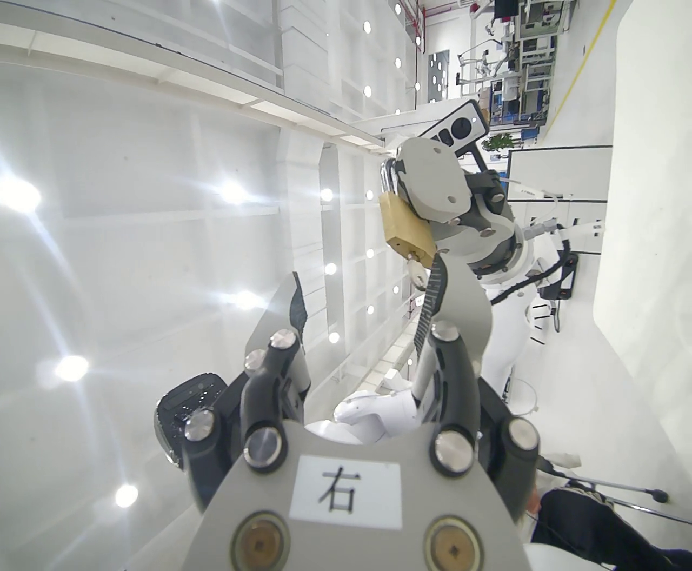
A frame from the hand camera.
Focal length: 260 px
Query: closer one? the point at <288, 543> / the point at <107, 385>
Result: The point at <288, 543>.
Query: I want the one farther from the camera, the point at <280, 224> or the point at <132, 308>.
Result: The point at <280, 224>.
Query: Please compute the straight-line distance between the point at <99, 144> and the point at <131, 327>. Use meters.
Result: 1.78 meters.
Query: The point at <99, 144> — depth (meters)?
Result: 2.14 meters.
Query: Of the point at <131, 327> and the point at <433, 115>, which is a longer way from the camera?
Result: The point at <433, 115>.
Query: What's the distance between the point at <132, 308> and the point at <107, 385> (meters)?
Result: 0.79 meters.
